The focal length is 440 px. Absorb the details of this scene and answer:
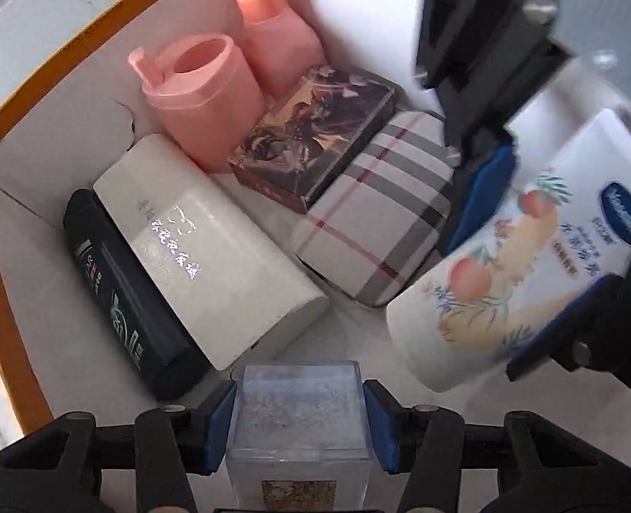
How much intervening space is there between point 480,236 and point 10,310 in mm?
167

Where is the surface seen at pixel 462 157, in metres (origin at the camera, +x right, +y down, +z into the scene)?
(0.045, -0.031, 0.125)

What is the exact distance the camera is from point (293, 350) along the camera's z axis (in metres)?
0.201

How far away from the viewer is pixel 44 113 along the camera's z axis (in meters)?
0.194

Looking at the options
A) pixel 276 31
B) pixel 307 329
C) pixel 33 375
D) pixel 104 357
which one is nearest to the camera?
pixel 33 375

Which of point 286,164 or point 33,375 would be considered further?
point 286,164

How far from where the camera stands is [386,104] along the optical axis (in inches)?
8.87

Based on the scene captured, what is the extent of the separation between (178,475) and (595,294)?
0.323ft

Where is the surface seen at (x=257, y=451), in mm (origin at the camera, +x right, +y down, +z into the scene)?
(-17, 57, 119)

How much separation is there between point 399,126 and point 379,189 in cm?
4.2

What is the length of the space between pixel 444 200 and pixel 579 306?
11.0cm

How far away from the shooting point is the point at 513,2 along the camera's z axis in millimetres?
85

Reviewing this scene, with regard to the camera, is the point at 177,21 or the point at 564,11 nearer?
the point at 564,11

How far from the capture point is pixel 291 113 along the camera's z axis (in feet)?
0.775

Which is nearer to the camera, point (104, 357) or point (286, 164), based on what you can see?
point (104, 357)

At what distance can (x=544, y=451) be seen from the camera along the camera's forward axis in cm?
7.8

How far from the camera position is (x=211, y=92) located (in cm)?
20.6

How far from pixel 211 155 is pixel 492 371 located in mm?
185

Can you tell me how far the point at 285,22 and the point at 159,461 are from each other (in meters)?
0.230

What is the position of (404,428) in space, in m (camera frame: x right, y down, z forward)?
(0.023, 0.043, 0.103)

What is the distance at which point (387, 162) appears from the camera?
0.210 m

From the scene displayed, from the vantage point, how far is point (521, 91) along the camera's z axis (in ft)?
0.323

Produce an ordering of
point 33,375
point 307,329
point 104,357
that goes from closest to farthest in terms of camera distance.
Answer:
point 33,375 < point 104,357 < point 307,329
